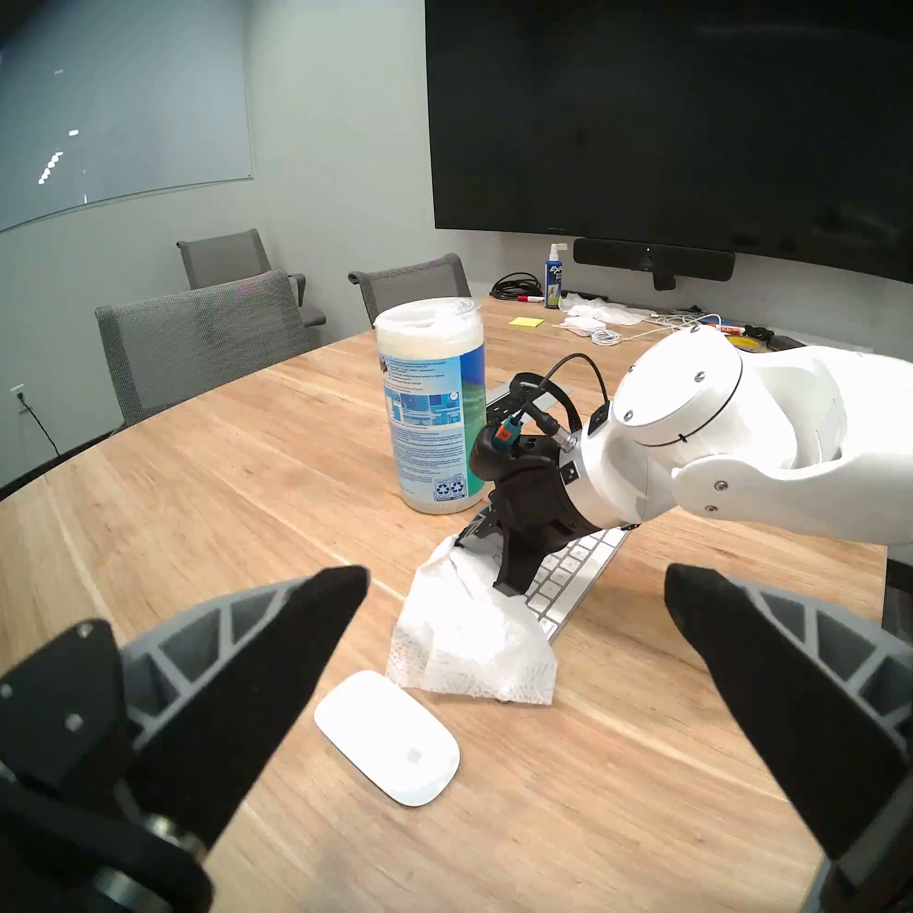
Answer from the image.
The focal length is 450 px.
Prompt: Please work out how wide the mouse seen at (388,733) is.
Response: approx. 5.7 cm

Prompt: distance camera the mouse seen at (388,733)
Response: approx. 28.1 cm

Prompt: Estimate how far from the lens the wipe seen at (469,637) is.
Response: approx. 34.9 cm

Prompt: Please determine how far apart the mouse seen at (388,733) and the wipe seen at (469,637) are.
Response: approx. 9.3 cm

